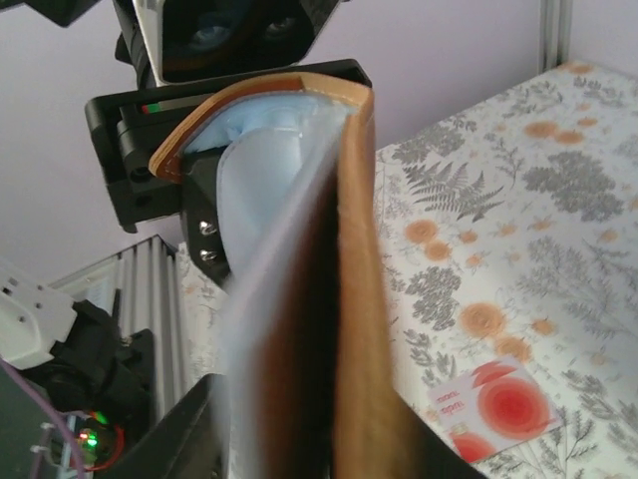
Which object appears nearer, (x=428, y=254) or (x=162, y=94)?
(x=162, y=94)

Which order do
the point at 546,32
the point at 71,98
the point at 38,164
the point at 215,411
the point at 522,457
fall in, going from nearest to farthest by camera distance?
the point at 215,411 → the point at 522,457 → the point at 71,98 → the point at 38,164 → the point at 546,32

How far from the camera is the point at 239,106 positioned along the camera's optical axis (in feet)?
0.385

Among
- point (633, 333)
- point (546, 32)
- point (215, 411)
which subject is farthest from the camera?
point (546, 32)

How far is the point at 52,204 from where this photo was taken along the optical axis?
0.629 meters

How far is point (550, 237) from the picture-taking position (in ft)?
1.593

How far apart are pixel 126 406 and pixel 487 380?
1.206 feet

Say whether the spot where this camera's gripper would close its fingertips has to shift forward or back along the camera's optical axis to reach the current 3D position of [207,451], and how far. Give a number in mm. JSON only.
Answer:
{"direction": "back", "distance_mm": 27}

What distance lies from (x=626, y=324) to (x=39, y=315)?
1.702ft

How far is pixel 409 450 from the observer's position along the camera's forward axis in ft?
0.200

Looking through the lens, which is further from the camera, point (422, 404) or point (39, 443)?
point (39, 443)

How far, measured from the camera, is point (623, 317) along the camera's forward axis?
1.313 feet

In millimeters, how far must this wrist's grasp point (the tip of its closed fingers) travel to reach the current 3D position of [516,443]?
331

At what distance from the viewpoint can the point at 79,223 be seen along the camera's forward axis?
66.0cm

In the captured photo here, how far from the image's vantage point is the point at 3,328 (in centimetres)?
33.7

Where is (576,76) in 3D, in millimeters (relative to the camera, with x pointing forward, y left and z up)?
(679, -390, 248)

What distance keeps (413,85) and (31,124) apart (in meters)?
0.567

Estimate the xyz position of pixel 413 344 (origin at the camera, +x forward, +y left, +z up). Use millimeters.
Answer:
(441, -95, -107)

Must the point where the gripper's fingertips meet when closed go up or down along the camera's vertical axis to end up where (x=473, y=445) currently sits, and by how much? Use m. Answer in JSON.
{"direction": "down", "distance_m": 0.135}

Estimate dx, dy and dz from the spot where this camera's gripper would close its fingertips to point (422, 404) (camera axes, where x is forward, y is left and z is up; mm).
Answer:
(302, -99, -116)

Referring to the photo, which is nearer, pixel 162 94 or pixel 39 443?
pixel 162 94

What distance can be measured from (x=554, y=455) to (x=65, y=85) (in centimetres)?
66.5

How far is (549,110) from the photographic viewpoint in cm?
64.0

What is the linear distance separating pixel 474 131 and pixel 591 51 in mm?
221

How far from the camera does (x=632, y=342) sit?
1.259ft

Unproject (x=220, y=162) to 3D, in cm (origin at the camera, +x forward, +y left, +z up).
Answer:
(11.9, 2.8, 2.2)

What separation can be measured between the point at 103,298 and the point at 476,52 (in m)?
0.703
